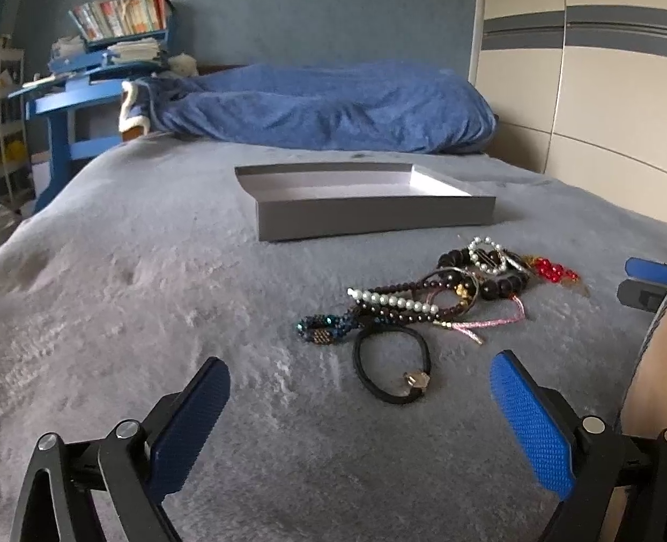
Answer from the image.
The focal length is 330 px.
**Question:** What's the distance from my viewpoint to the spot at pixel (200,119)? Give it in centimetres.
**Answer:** 95.8 centimetres

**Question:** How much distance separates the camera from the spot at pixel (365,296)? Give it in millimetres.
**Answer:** 197 millimetres

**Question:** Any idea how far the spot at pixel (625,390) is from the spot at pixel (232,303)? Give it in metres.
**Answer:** 0.245 metres

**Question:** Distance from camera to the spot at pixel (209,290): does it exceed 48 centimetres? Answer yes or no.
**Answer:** no

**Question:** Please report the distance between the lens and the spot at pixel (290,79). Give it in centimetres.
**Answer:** 117.1 centimetres

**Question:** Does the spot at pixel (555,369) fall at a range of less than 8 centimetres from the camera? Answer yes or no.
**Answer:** no

